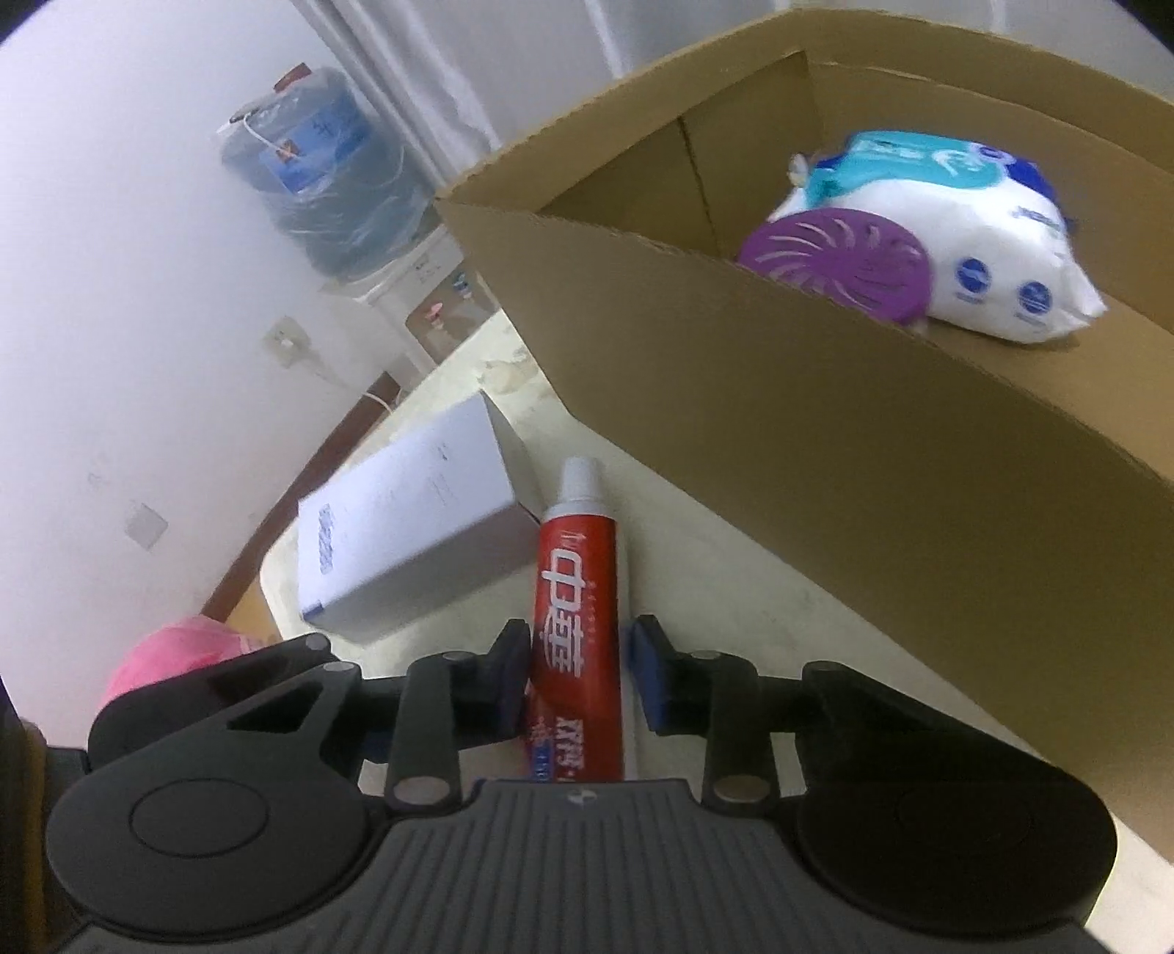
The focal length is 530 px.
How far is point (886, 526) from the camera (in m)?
0.093
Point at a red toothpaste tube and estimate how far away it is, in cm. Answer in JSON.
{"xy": [572, 713], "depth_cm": 10.9}
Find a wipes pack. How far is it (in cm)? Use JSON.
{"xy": [980, 207], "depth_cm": 12.5}
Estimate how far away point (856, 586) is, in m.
0.125
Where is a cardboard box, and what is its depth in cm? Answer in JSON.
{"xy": [976, 492], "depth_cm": 6.4}
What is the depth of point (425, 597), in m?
0.181
